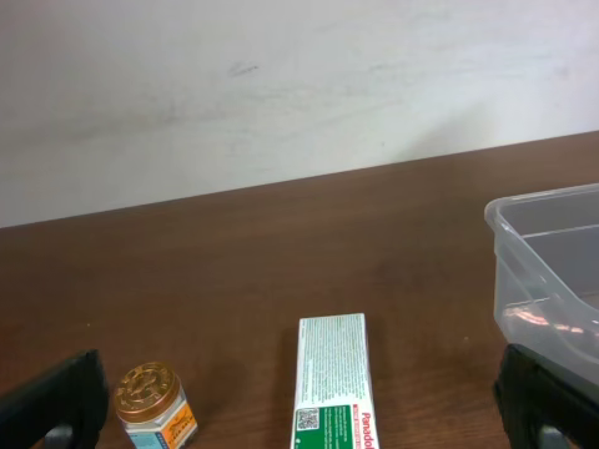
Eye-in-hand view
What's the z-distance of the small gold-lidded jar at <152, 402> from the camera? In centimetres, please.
Roughly 24.0 centimetres

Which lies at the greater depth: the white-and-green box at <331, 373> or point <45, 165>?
Point <45, 165>

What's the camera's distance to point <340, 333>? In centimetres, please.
Roughly 30.0 centimetres

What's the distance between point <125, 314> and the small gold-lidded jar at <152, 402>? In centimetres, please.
Roughly 18.5 centimetres

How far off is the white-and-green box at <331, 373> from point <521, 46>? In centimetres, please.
Roughly 53.3 centimetres

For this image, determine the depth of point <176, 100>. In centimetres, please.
Roughly 57.0 centimetres

